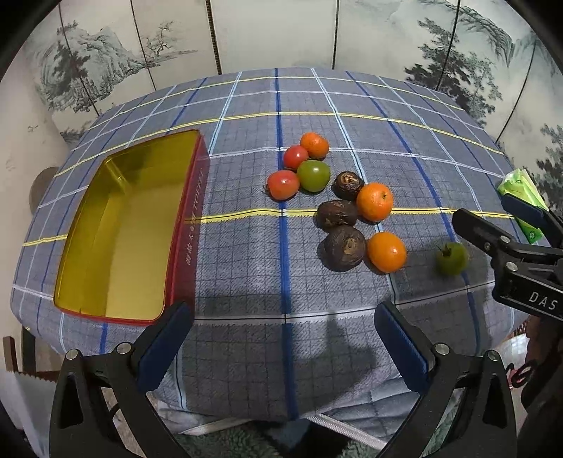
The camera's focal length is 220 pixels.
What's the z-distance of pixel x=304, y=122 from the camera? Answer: 32.0 centimeters
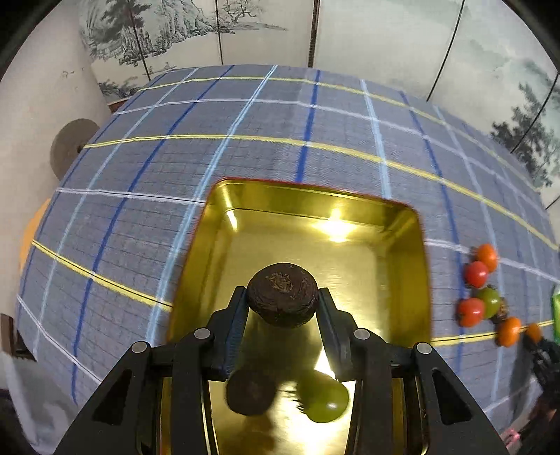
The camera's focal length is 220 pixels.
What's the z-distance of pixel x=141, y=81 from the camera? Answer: 84.7 centimeters
